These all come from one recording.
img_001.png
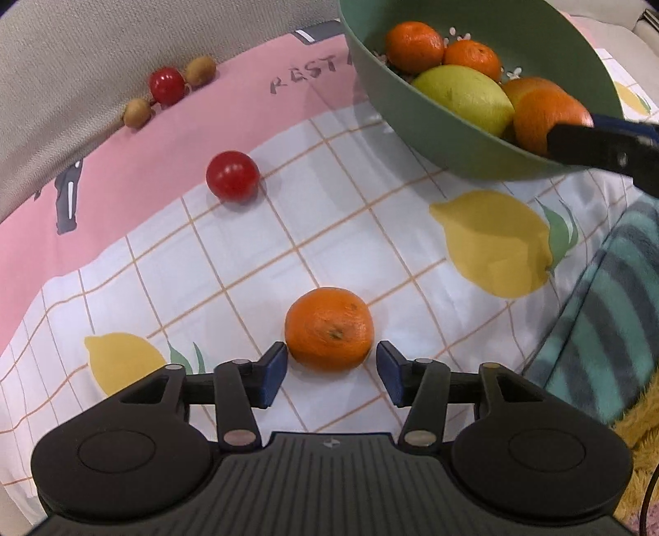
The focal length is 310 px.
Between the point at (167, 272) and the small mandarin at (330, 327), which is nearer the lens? The small mandarin at (330, 327)
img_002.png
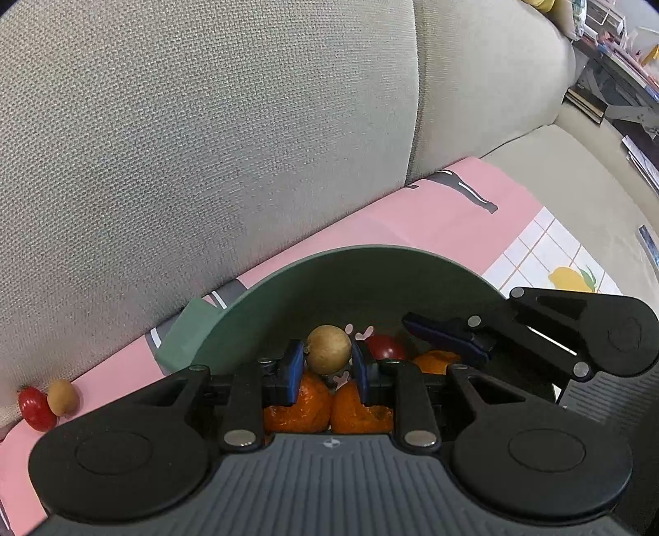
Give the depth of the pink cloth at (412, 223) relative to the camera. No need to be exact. 27 cm
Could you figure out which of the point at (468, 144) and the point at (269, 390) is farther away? The point at (468, 144)
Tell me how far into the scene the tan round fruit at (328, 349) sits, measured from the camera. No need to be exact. 14 cm
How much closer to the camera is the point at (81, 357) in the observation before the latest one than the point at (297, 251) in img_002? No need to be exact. 10 cm
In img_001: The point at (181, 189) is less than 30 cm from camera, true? Yes
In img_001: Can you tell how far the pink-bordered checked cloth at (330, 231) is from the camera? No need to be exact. 17 cm
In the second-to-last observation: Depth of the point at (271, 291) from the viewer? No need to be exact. 17 cm
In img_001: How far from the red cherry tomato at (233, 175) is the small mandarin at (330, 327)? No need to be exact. 10 cm
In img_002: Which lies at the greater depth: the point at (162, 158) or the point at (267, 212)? The point at (267, 212)
